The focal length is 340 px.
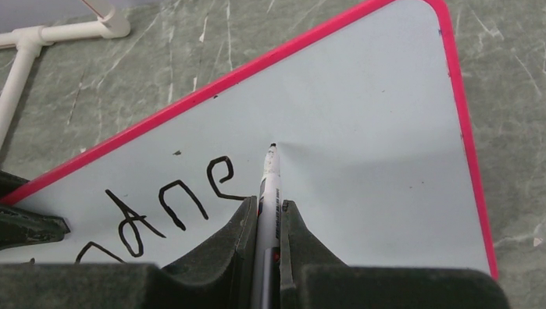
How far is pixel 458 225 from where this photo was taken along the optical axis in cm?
23.3

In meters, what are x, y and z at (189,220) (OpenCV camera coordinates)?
(-0.053, 0.042, 0.215)

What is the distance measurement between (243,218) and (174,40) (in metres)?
0.50

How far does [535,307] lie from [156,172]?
0.35 meters

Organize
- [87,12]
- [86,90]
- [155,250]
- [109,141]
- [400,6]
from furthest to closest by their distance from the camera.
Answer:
[87,12] → [86,90] → [155,250] → [109,141] → [400,6]

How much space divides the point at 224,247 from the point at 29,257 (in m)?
0.20

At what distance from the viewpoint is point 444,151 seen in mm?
205

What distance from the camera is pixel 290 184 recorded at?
0.675ft

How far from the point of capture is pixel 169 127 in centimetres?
18.6

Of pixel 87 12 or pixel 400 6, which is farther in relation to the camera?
pixel 87 12

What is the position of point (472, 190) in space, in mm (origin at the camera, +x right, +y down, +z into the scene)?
(134, 24, 221)

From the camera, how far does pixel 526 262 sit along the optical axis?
0.31 meters

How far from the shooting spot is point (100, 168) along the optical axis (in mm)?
194

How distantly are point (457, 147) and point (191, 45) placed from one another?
0.44 metres

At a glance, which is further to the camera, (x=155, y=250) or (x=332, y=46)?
(x=155, y=250)

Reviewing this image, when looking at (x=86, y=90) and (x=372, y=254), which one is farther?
(x=86, y=90)

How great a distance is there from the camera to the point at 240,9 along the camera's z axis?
52.8 centimetres

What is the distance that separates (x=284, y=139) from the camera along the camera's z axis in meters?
0.19

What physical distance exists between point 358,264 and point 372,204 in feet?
0.18

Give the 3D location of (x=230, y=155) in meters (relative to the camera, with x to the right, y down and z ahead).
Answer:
(-0.024, 0.001, 0.196)

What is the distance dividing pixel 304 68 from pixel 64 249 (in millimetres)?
187

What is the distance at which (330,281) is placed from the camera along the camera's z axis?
0.112 feet

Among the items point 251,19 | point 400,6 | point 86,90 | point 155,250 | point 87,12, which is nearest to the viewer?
point 400,6
